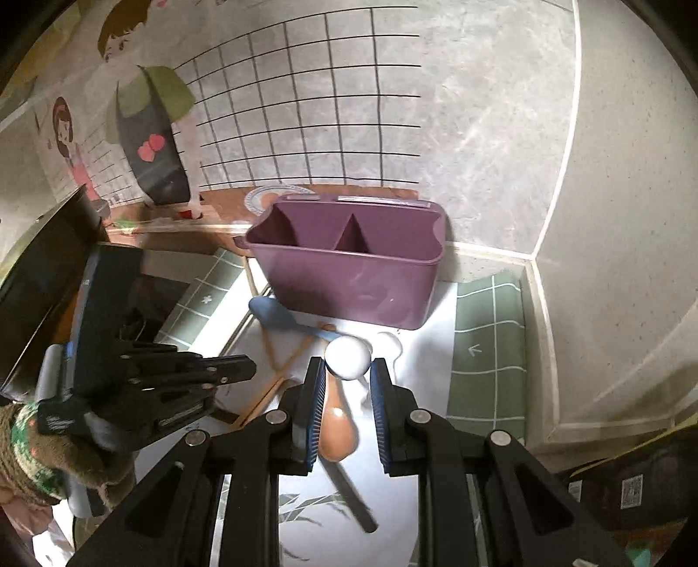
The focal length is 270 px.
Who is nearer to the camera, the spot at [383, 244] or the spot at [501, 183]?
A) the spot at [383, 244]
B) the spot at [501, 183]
B)
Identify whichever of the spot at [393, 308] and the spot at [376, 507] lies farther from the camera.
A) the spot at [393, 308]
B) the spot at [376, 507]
A)
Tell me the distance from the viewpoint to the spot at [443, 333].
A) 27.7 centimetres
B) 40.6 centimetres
A)
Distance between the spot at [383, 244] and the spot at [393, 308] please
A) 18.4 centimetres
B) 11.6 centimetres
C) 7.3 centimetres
C)
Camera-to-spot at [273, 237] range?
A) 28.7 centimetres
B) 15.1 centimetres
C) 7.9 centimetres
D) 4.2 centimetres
A)
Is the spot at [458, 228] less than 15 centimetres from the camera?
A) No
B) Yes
A)
